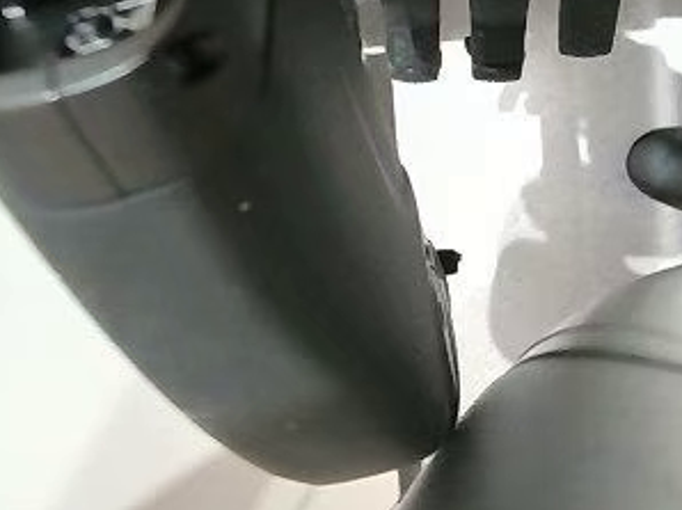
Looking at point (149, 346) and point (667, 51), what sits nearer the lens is point (149, 346).
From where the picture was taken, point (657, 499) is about 8.3 cm away.
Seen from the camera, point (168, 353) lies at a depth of 7.0 cm.
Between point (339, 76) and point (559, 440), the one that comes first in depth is point (339, 76).
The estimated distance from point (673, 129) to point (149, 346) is 62.8 cm.
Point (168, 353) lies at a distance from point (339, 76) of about 3.1 cm.
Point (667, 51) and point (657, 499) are 65.1 cm apart.
